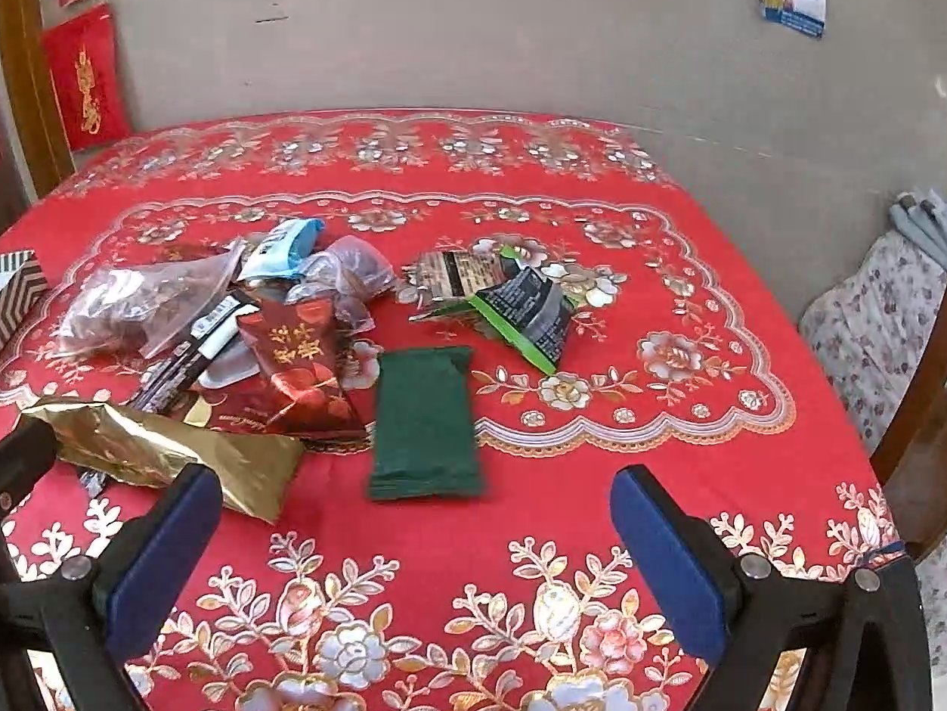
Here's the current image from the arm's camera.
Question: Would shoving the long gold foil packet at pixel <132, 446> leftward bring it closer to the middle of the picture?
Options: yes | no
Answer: no

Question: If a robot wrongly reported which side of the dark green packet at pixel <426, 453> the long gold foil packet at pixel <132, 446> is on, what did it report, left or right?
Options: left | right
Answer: right

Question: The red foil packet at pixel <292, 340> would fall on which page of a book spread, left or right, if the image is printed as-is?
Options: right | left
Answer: left

